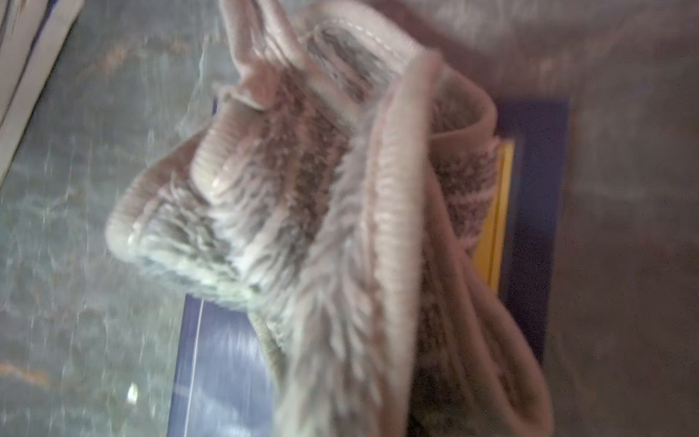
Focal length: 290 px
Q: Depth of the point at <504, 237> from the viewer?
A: 9.8 centimetres
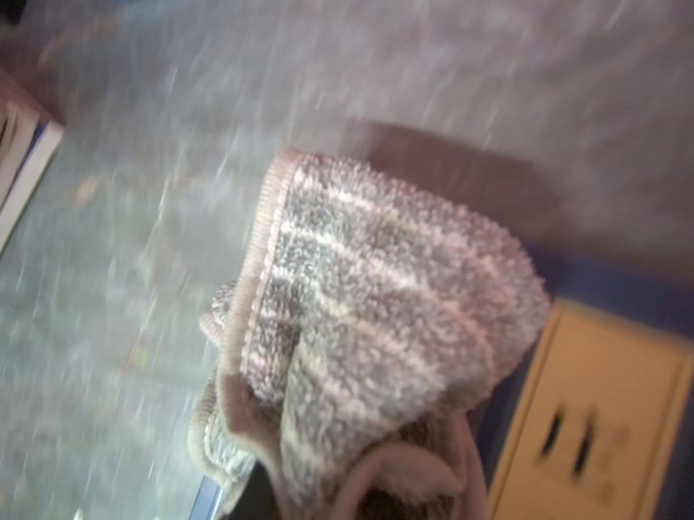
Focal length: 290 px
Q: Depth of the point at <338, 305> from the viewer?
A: 6.6 centimetres
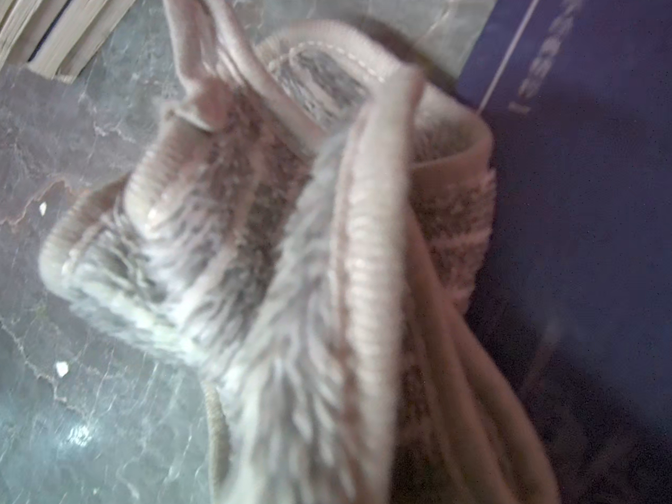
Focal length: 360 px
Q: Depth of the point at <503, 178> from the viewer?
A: 9.2 centimetres
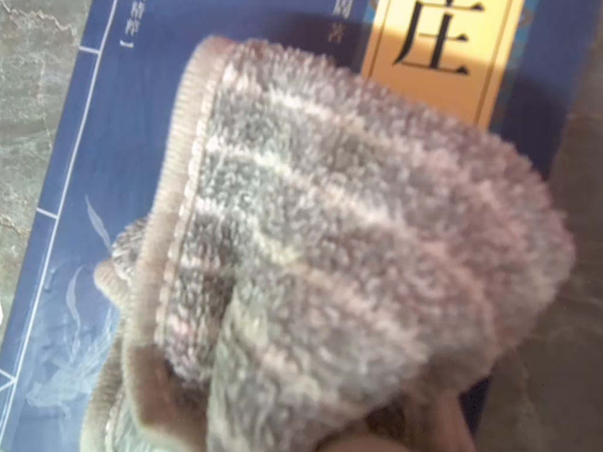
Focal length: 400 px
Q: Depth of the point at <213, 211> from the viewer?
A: 7.7 centimetres
